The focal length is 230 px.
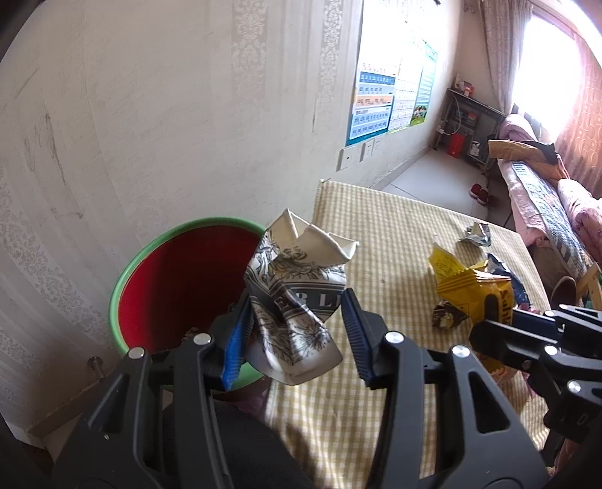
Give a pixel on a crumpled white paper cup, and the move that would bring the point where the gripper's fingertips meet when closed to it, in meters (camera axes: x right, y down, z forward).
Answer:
(297, 297), offset (-0.001, -0.009, -0.034)

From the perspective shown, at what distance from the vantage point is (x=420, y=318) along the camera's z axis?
25.7 cm

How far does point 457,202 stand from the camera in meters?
1.343

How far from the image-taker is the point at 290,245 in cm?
10.2

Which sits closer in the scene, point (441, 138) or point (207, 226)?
point (207, 226)

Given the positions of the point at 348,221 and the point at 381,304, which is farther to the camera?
the point at 348,221

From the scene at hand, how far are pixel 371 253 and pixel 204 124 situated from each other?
366 mm

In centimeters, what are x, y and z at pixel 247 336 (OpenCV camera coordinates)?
(-2.3, 4.4, 9.3)

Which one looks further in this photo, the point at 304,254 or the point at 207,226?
the point at 207,226

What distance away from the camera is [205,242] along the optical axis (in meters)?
0.335

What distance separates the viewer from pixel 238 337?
8.4 cm

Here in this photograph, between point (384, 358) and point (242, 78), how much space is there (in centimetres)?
47.4

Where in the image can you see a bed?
(546, 203)

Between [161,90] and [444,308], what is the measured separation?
0.513 m

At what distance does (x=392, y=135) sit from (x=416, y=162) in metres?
0.828

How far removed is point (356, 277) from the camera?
303mm

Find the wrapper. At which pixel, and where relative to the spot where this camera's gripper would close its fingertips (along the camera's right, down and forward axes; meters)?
(478, 297), offset (0.093, -0.003, -0.039)

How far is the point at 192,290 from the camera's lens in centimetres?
36.5

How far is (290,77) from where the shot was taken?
1.446ft

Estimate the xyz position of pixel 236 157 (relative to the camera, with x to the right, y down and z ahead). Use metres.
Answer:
(-0.135, -0.170, 0.466)
